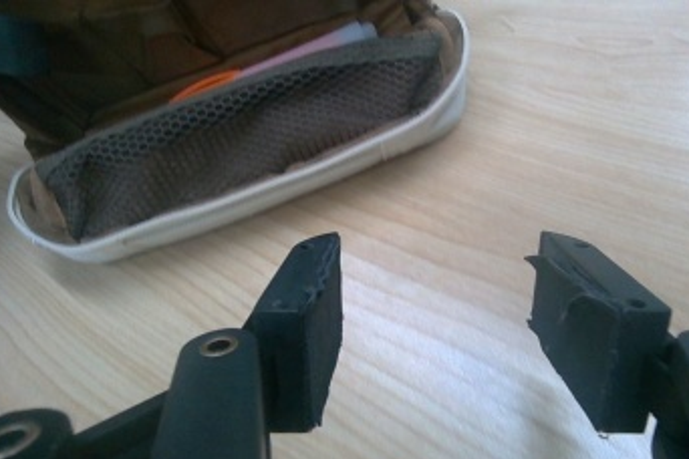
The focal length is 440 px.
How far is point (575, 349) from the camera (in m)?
0.08
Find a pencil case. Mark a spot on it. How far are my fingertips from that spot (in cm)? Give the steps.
Where the fingertips would meet: pixel (436, 266), depth ≈ 11.2 cm
Pencil case: pixel (182, 162), depth ≈ 19.5 cm
Forward = object depth − fingertip depth = 19.5 − 11.2 = 8.3 cm
Right of the fingertips ≈ -10.7 cm
Down from the fingertips ≈ -4.2 cm
Straight-line distance = √(forward² + right² + down²) = √(8.3² + (-10.7)² + (-4.2)²) = 14.2 cm
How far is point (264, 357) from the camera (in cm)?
7.2
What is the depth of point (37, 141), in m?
0.21
